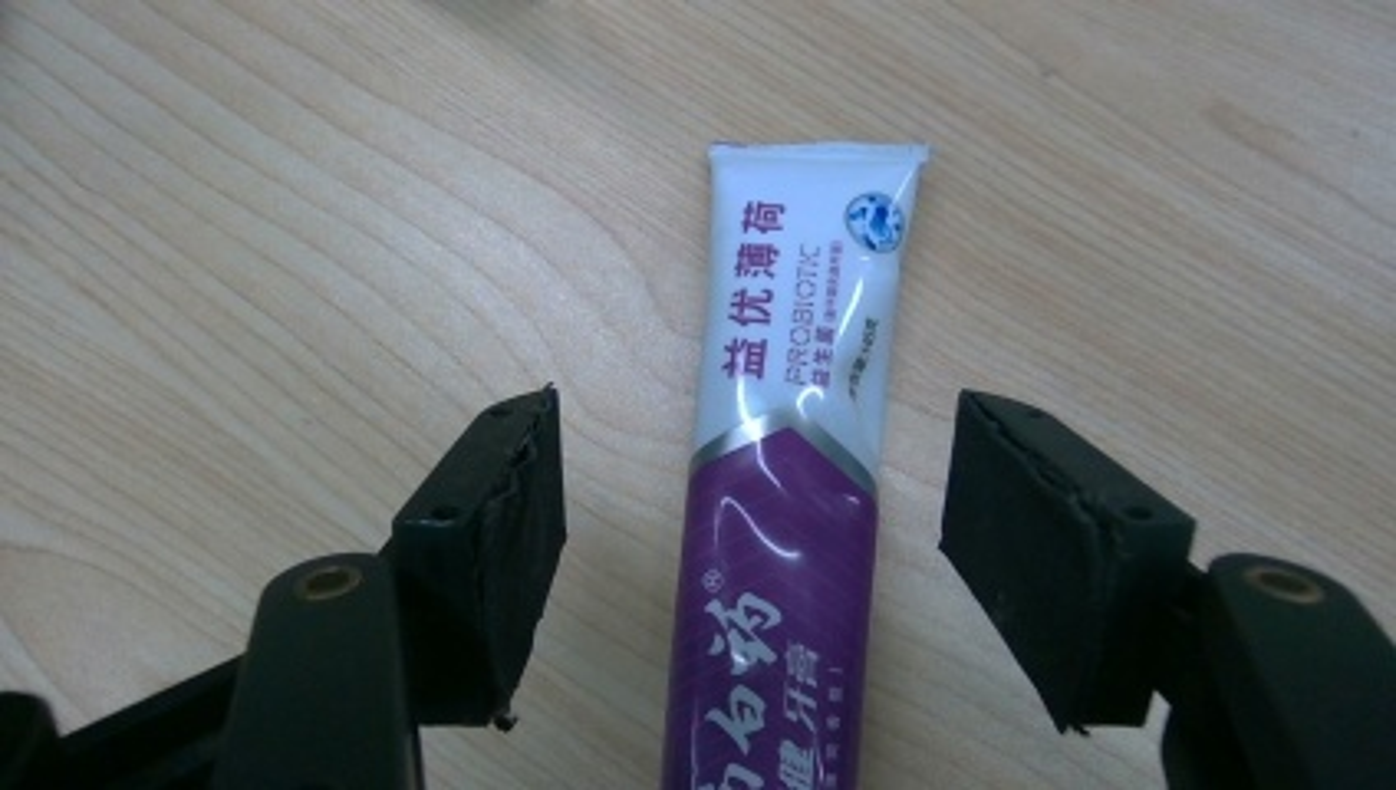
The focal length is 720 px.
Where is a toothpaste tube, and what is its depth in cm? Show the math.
Pixel: (811, 202)
Opposite edges: (694, 459), (874, 473)
Span in pixels = sqrt((874 - 694)^2 + (473 - 459)^2) = 181 px
Real span ≈ 3.3 cm
Depth = focal length * real span / span in pixels = 720 * 3.3 / 181 = 13.1 cm
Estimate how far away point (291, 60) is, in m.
0.174
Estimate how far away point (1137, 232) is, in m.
0.152
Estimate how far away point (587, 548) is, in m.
0.144
